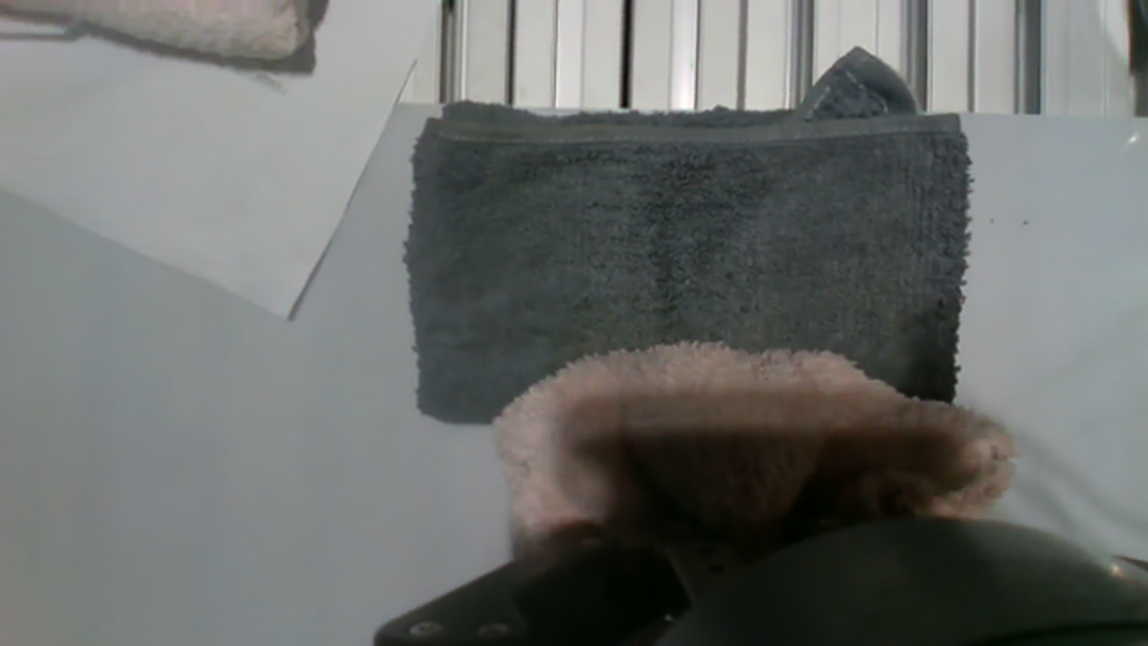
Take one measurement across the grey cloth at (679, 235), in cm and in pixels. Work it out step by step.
Actual size ≈ 18.3 cm
Edges: (407, 250), (966, 221)
Apparent size = √((966 - 407)² + (250 - 221)²) = 560 px
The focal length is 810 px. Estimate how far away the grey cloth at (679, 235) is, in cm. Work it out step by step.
Depth = focal length · actual size / apparent size = 810 · 18.3 / 560 = 26.5 cm
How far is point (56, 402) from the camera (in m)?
0.322
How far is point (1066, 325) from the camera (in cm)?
31.7
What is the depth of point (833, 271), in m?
0.274
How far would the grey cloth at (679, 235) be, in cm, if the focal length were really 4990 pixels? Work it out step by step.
Depth = focal length · actual size / apparent size = 4990 · 18.3 / 560 = 163.1 cm
